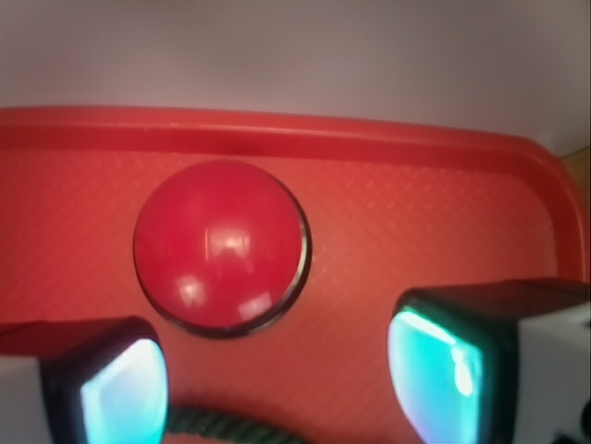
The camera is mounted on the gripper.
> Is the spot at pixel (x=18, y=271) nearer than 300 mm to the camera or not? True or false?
true
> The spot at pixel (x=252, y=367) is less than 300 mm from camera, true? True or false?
true
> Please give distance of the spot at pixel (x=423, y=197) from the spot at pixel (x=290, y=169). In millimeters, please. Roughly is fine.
83
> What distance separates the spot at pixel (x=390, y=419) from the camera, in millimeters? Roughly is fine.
165
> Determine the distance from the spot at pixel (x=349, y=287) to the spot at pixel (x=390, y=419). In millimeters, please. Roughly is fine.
78
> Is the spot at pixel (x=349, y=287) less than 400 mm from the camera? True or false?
true
